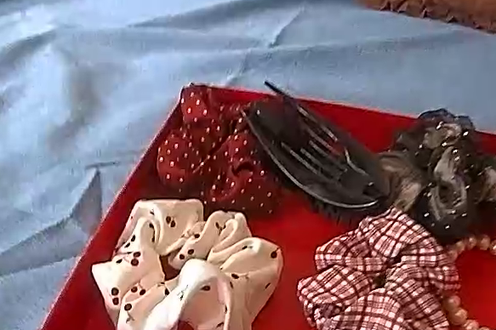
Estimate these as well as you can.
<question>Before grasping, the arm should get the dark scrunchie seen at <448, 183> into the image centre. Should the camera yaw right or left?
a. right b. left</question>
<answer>a. right</answer>
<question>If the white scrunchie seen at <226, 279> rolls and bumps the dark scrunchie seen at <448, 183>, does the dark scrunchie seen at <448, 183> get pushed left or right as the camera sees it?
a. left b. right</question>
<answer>b. right</answer>
